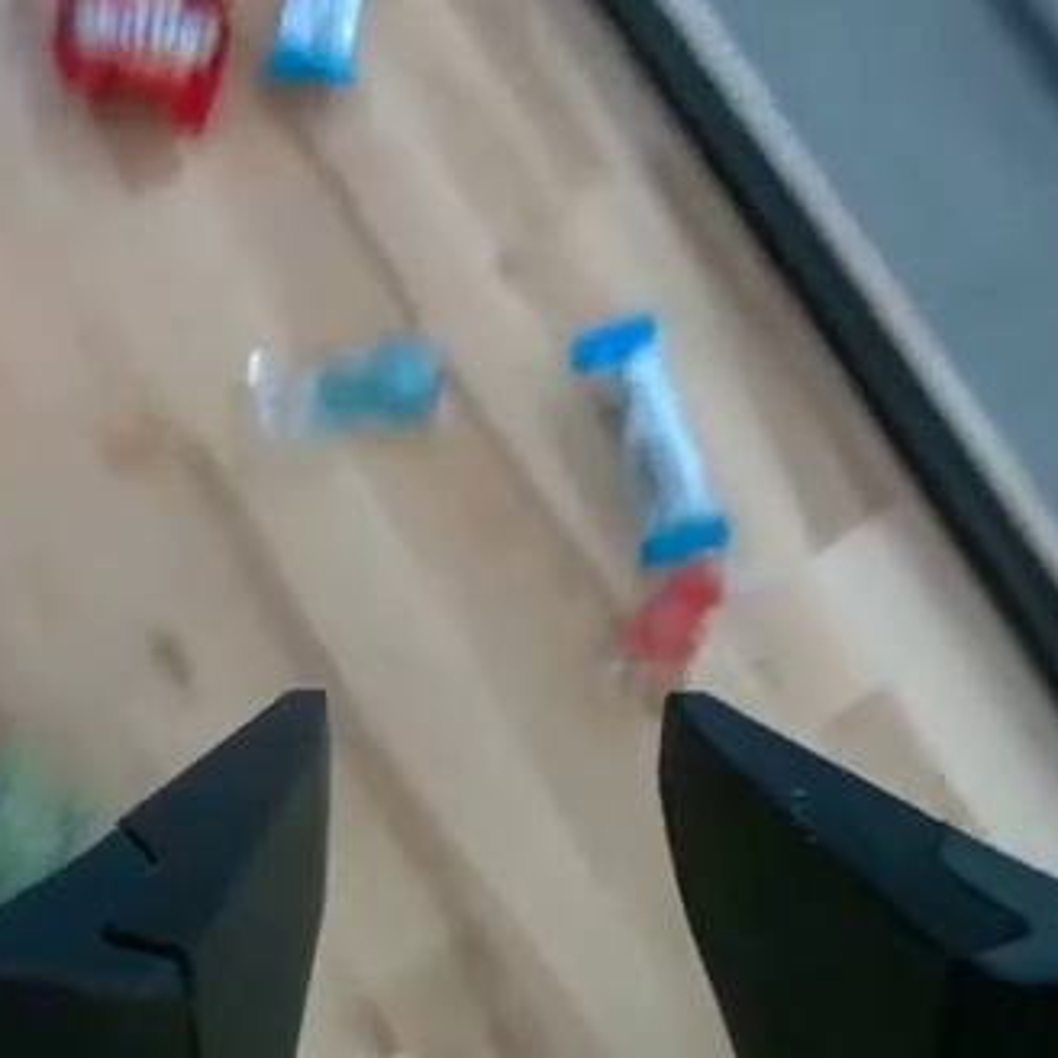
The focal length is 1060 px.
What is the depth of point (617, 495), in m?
0.394
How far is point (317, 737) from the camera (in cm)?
9.6
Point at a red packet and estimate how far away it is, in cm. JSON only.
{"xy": [153, 66], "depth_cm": 38.6}
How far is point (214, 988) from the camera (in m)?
0.065
